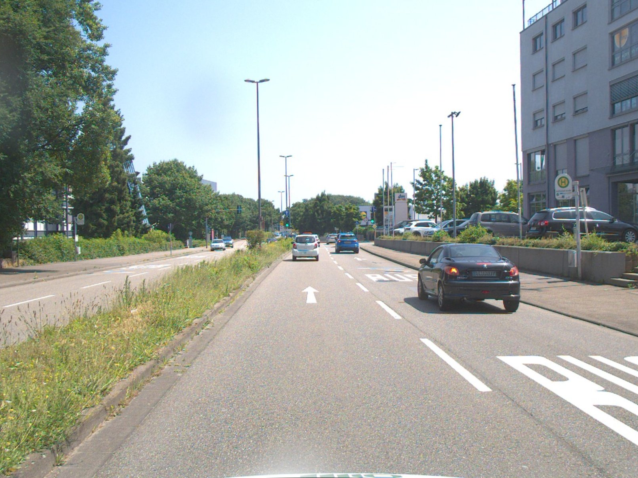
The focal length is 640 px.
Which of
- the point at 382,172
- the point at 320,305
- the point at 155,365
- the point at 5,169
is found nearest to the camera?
the point at 155,365

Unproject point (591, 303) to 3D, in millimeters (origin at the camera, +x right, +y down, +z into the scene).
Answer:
(5958, 1351, 14075)

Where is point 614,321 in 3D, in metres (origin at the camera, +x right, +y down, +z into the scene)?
(5.29, 1.41, 11.56)

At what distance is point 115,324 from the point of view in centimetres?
883

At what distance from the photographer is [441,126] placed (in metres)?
41.3

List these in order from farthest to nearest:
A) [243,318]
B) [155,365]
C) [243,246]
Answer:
[243,246] > [243,318] > [155,365]

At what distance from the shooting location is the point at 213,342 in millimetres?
9300

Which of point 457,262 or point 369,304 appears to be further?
point 369,304

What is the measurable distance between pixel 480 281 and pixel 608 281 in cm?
749

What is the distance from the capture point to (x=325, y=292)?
57.7 ft

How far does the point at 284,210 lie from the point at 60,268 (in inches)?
1627

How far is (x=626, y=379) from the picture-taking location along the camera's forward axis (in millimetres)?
7000

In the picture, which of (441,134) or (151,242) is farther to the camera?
(151,242)

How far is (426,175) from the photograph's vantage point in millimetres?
78621

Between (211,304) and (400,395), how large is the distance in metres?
7.06

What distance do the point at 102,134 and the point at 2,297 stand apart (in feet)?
47.2

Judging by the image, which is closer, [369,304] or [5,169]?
[369,304]

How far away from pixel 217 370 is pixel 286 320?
4.50 metres

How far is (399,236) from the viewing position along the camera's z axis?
57.1 meters

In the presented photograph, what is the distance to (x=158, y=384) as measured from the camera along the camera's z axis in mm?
6641

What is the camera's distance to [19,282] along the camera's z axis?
24.9m

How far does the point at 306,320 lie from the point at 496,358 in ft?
14.2

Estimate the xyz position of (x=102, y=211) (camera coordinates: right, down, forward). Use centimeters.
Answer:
(-2469, -302, 7340)
